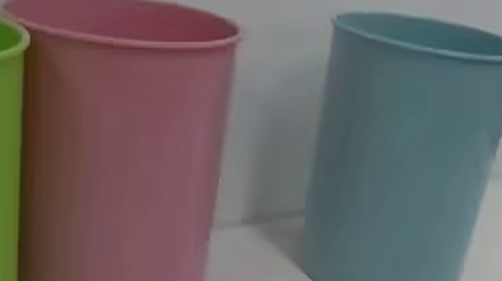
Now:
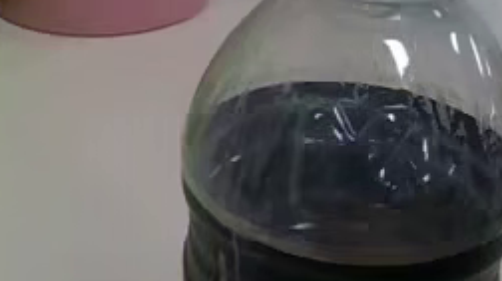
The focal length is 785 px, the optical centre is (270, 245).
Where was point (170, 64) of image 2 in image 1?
out of view
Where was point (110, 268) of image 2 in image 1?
out of view
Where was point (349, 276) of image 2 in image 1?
out of view
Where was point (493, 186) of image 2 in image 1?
out of view
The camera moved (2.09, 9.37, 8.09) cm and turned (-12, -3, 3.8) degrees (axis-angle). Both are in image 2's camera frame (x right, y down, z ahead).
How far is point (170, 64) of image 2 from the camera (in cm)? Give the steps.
Match in image 1: out of view, so can't triangulate
Depth by eye ~ 45.9 cm
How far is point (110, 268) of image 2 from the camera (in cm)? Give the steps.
Match in image 1: out of view, so can't triangulate
Depth by eye ~ 30.2 cm
